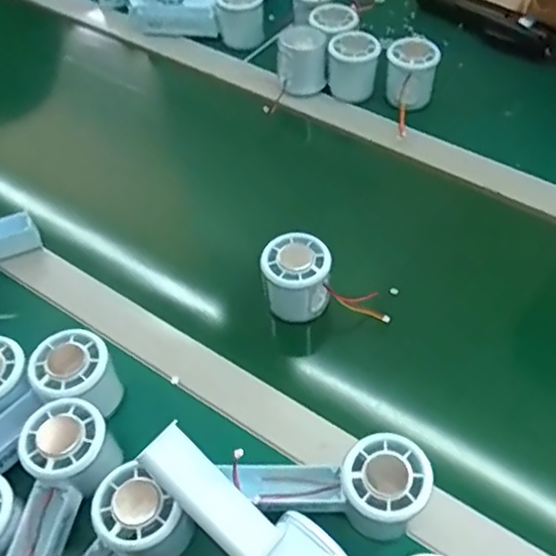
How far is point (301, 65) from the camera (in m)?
0.680
